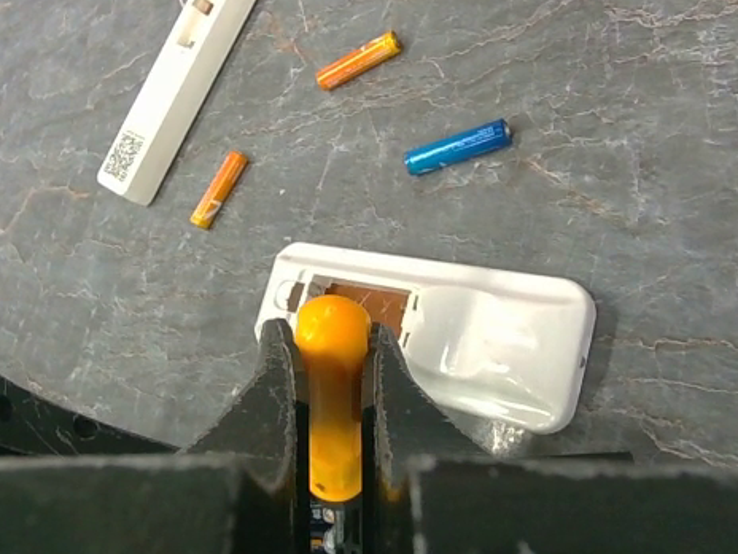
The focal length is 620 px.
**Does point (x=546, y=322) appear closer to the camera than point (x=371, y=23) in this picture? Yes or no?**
yes

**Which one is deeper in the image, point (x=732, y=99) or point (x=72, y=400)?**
point (x=72, y=400)

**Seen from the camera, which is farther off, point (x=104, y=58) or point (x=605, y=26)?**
point (x=104, y=58)

